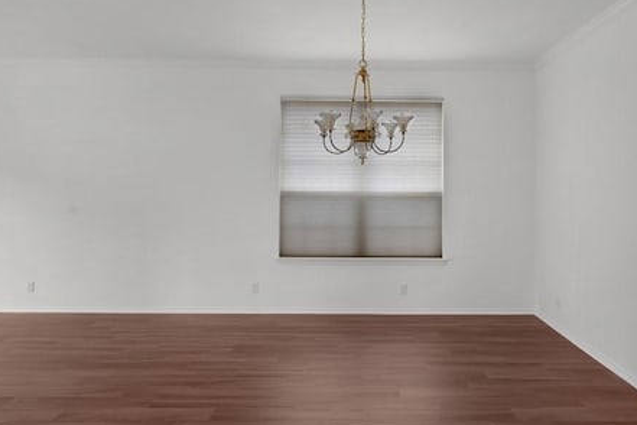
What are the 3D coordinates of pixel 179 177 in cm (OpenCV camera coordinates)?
(-148, -39, 581)

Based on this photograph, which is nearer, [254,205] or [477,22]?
[477,22]

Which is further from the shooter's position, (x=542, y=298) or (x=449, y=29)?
(x=542, y=298)

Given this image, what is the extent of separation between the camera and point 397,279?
570 cm

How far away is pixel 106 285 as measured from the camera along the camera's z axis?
5.88 meters

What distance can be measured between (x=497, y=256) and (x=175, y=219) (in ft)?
11.4

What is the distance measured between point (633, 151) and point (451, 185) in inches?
90.6

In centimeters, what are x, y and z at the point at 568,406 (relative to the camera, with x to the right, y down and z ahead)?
(149, 116, 311)

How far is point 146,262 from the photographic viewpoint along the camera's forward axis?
230 inches

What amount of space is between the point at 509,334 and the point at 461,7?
9.50 ft

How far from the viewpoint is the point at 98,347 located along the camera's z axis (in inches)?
180

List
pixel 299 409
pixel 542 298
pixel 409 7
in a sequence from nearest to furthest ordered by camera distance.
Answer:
pixel 299 409, pixel 409 7, pixel 542 298

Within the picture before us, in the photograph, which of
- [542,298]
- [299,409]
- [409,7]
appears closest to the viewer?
[299,409]

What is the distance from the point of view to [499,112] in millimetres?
5578

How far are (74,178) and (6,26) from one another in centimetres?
168

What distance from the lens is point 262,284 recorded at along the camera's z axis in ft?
19.0

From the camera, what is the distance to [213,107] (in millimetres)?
5770

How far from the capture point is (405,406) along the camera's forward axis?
317 centimetres

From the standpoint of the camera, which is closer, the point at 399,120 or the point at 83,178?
the point at 399,120

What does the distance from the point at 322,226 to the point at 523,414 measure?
10.3 ft

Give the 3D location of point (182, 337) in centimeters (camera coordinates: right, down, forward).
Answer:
(-119, 110, 486)

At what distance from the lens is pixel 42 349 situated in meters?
4.55

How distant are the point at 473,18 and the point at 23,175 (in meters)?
4.87
